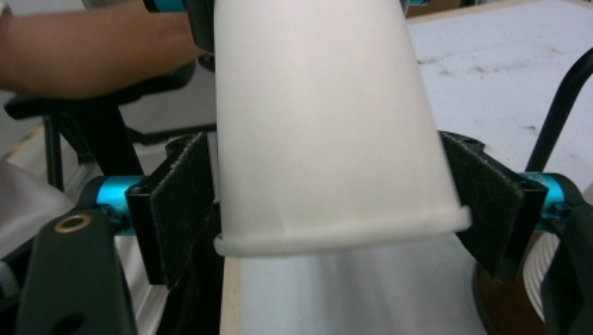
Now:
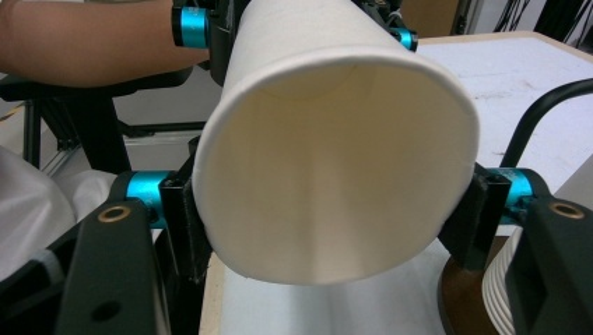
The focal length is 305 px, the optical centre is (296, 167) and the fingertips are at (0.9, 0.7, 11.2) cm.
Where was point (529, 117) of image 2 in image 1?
[569, 83]
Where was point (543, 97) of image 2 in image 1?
[582, 58]
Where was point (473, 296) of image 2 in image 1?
[513, 287]
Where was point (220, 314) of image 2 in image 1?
[239, 322]
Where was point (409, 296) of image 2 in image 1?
[441, 292]
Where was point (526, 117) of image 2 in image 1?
[566, 83]
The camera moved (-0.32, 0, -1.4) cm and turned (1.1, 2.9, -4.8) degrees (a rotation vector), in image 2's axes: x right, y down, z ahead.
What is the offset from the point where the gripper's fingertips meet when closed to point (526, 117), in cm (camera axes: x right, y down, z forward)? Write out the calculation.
Match in image 1: (566, 83)
Lens distortion: small
Corrected for the turn = (566, 83) rotated by (-1.1, -2.9, 4.8) degrees = (544, 114)
Disparity in x = 544 − 526 = 18 px
Pixels from centre = 544 − 296 = 248 px
Depth = (focal length × move right − pixels from centre × move ahead) / disparity = (305 × (-0.32) − 248 × (-1.4)) / 18 = (-97.6 − (-347.2)) / 18 = 249.6 / 18 = 13.9 cm
Right of the camera = (x − centre x) × depth / focal length = (526 − 296) × 13.9 / 305 = 10.5 cm
Down from the camera = (y − centre y) × depth / focal length = (117 − 167) × 13.9 / 305 = -2.3 cm
From the fingertips = (right, down, depth) − fingertips = (10.5, -2.3, 13.9) − (0.9, 0.7, 11.2) = (9.6, -3.0, 2.7) cm
Would the fingertips close on that exact spot? no
